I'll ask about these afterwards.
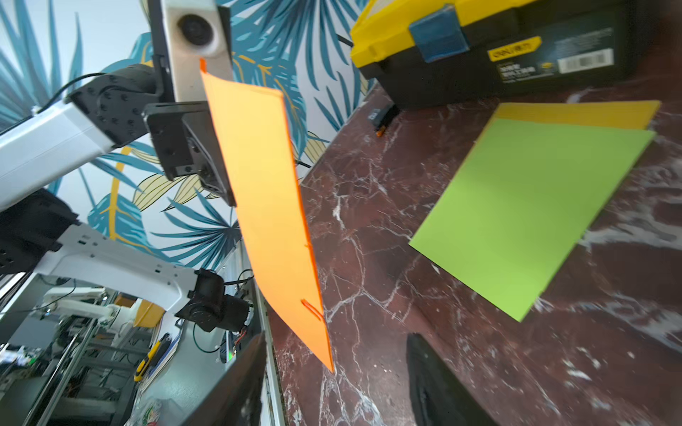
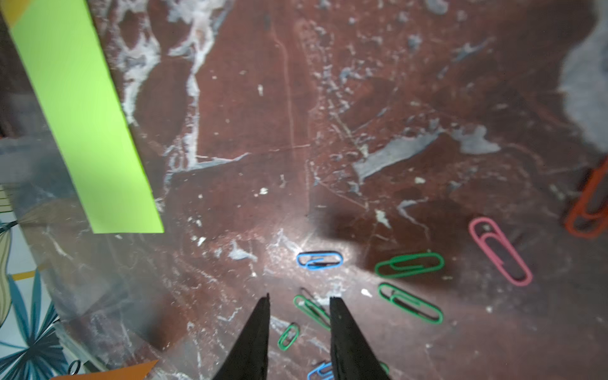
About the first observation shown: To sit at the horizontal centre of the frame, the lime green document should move left.
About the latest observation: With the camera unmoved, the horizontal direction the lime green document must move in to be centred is right.
